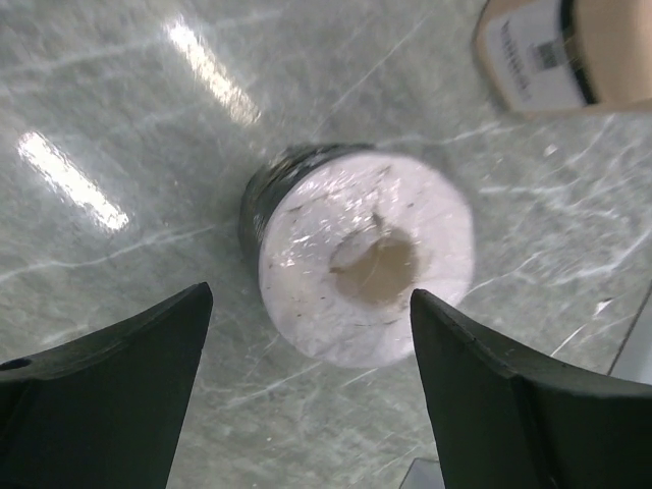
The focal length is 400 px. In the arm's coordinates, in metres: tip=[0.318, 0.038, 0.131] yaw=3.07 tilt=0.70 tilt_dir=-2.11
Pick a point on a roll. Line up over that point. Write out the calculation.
Roll: at (351, 226)
Where the gripper would land: (298, 282)
Error right in the picture ~ 0.023 m
Error up in the picture ~ 0.022 m
Picture right, in the arm's axes = (cos(yaw), sin(yaw)) = (cos(3.07), sin(3.07)) = (-0.997, 0.072)
Picture up, in the arm's axes = (-sin(yaw), cos(yaw)) = (-0.072, -0.997)
Move = error right * picture right + error up * picture up = 0.023 * (-0.997, 0.072) + 0.022 * (-0.072, -0.997) = (-0.025, -0.020) m
Goal = tip + move = (0.318, 0.038) + (-0.025, -0.020) = (0.293, 0.018) m
Distance to move = sqrt((-0.025)**2 + (-0.020)**2) = 0.032 m
Lined up already (within 0.02 m)? 0.032 >= 0.02, so no
